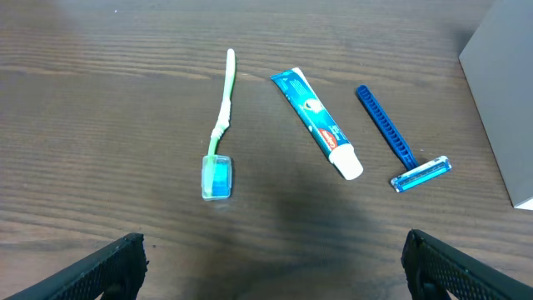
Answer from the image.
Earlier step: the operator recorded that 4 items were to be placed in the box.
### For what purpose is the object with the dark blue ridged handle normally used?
Shaving hair.

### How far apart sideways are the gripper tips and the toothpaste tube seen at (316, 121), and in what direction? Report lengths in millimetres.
right 43 mm

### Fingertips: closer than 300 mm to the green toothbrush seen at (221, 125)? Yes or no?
yes

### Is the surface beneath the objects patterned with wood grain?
Yes, it is.

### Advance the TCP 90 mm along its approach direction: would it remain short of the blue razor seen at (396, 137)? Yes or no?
yes

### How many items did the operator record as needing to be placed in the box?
The operator recorded that 4 items were to be placed in the box.

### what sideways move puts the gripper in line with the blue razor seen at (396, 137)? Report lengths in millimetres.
right 114 mm

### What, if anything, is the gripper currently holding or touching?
The gripper is not holding or touching anything.

